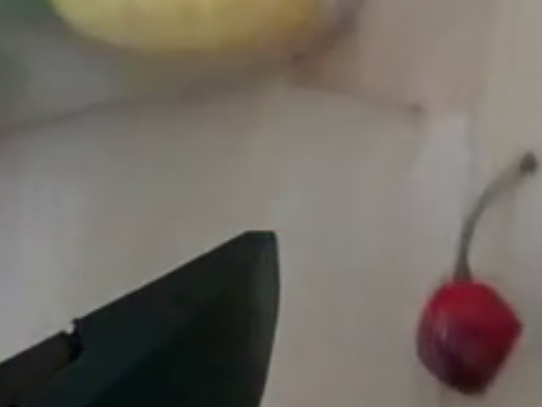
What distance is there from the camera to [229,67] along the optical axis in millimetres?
183

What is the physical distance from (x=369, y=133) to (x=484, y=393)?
0.06m

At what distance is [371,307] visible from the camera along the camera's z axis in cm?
17.3

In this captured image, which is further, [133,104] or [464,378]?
[133,104]

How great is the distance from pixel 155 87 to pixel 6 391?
0.12 metres

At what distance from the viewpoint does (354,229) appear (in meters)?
0.18

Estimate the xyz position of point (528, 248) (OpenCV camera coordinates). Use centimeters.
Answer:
(5.7, 1.0, 17.1)

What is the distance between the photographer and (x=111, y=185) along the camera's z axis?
18.3 cm

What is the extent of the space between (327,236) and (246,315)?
0.267 feet

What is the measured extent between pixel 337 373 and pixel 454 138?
0.187 ft

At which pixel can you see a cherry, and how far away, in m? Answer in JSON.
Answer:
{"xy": [472, 329], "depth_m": 0.151}

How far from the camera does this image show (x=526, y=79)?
17.5cm

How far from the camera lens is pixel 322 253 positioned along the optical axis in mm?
176

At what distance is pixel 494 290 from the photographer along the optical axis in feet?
0.56

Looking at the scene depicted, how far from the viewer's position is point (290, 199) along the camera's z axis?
0.585ft

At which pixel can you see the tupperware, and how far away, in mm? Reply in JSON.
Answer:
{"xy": [25, 109], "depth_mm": 187}

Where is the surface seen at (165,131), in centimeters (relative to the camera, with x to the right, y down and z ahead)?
(-2.2, -1.6, 18.4)

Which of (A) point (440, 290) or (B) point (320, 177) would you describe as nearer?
(A) point (440, 290)
